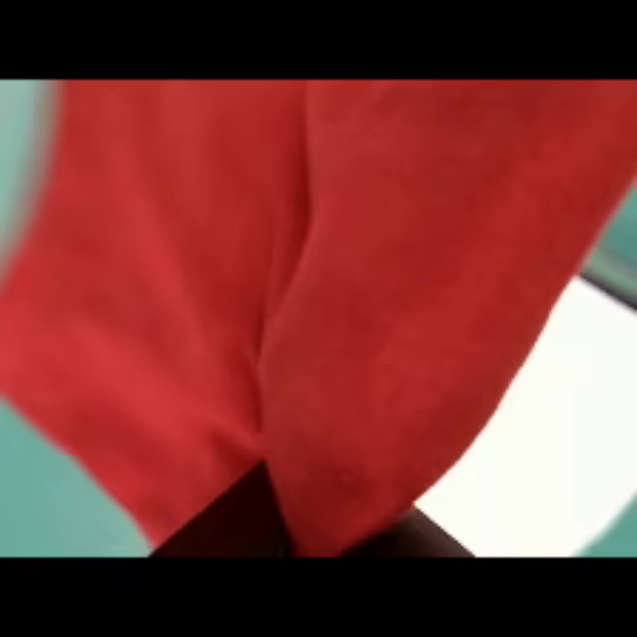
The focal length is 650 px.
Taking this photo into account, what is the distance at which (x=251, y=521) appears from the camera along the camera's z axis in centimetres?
12.0

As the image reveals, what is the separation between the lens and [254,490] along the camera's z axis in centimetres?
13.5

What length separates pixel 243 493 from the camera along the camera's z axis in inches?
5.23

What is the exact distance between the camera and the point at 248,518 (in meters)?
0.121
